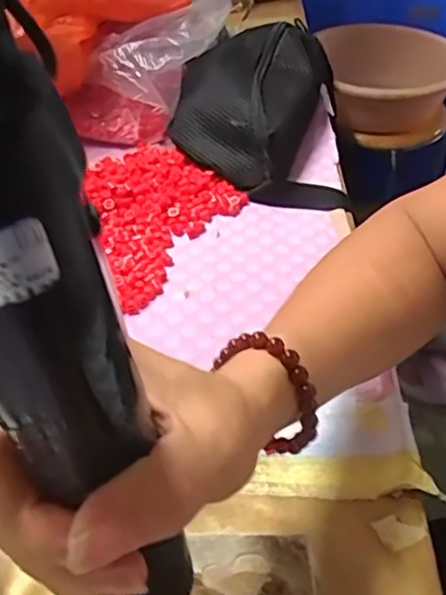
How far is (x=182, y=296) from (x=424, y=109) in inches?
38.71

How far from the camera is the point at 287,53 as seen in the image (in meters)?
0.655

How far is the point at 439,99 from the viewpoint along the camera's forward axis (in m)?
1.250

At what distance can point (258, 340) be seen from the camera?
0.870 feet

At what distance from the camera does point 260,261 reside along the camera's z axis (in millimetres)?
499

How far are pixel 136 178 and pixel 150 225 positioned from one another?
7.0 centimetres

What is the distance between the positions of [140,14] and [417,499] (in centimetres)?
52.8

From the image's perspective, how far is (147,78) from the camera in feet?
1.935

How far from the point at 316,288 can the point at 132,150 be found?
375 millimetres

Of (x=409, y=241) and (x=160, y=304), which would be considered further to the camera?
(x=160, y=304)

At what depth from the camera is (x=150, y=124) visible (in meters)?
0.630

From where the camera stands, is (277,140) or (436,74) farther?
(436,74)

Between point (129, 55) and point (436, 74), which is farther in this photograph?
point (436, 74)

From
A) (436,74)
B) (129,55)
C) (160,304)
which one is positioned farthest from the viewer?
(436,74)

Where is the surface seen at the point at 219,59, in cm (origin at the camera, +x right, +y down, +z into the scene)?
(-0.4, -25.1, 62.6)

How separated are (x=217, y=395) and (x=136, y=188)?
38.8 cm

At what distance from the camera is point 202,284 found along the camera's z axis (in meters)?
0.478

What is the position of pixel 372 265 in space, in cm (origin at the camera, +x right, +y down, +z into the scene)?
(7.8, -1.8, 32.2)

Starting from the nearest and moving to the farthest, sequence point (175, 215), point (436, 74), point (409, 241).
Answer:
point (409, 241), point (175, 215), point (436, 74)

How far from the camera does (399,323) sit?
317 millimetres

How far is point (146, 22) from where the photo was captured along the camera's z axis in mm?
620

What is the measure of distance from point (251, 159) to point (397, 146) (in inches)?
31.34

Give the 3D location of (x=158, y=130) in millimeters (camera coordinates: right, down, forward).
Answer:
(-69, -178, 634)
